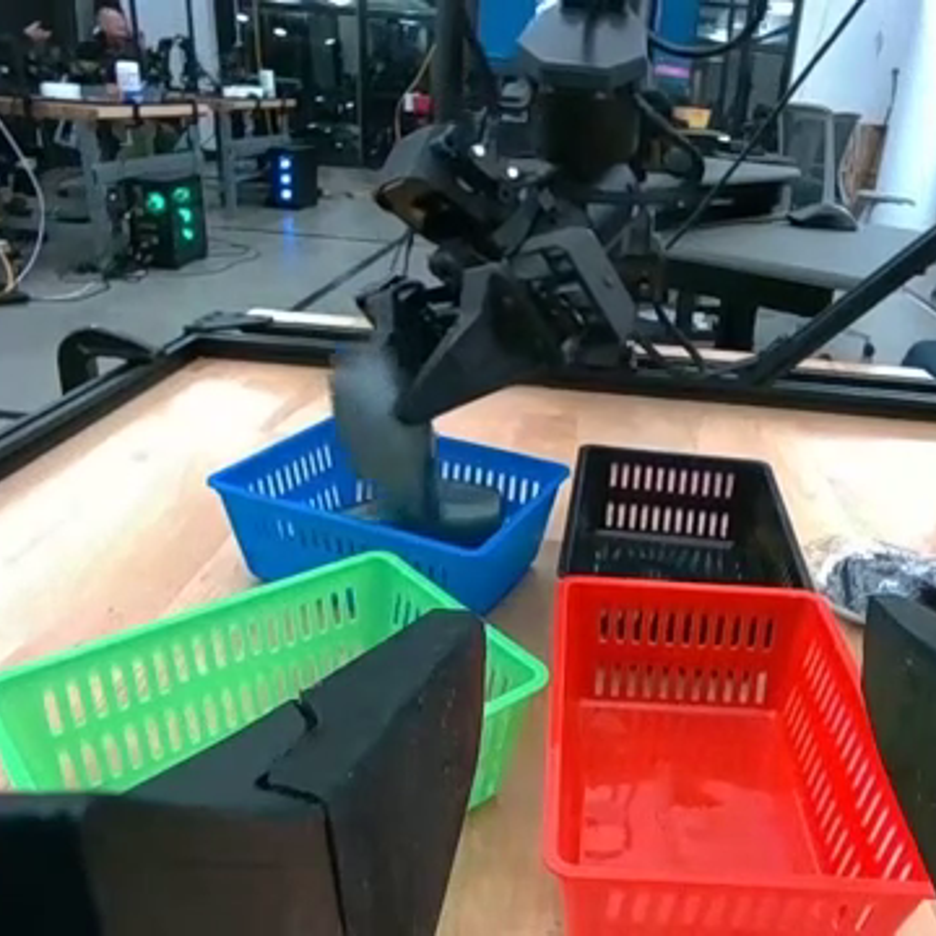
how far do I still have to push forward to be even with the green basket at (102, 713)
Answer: 14.7 cm.
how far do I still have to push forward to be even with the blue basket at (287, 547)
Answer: 27.6 cm.
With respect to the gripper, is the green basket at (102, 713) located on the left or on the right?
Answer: Left.
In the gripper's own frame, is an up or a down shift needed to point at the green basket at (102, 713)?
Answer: Down.
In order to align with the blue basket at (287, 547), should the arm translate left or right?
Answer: Left.
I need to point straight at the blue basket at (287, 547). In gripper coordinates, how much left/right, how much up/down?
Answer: Left: 16.0 cm / down: 11.7 cm.
